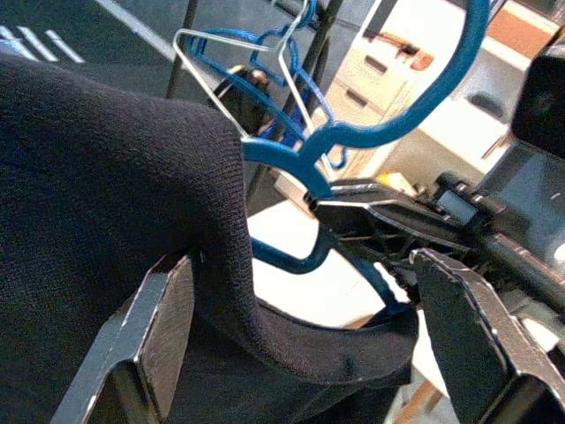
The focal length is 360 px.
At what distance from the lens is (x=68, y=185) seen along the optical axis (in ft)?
0.308

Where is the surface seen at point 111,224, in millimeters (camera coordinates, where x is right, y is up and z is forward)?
(-49, -4, 99)

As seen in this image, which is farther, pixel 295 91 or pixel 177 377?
pixel 295 91

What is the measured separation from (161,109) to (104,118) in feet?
0.051

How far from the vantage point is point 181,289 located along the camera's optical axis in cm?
8.6

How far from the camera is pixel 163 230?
0.311 ft

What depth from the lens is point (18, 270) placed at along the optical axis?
9.7 cm

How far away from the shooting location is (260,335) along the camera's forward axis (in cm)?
11.1

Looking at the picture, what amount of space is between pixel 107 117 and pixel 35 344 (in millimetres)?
71

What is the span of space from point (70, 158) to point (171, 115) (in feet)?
0.088

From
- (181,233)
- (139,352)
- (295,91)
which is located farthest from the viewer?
(295,91)

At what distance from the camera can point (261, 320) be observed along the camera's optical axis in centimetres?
11.2

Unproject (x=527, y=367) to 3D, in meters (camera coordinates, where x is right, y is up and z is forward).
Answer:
(0.043, -0.029, 0.066)

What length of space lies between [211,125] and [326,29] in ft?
1.873

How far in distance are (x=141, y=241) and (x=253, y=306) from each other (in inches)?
1.44

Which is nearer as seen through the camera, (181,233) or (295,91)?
(181,233)

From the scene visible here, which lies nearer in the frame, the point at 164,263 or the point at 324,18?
the point at 164,263

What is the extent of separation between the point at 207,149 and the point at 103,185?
29mm

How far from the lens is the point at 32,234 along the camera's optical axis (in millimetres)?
96

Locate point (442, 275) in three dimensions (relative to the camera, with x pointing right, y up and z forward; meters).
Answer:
(0.040, -0.017, 0.094)

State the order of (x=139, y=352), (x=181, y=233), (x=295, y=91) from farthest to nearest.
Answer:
(x=295, y=91) > (x=181, y=233) > (x=139, y=352)

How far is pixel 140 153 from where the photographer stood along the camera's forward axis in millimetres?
88

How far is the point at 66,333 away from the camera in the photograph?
10.6cm
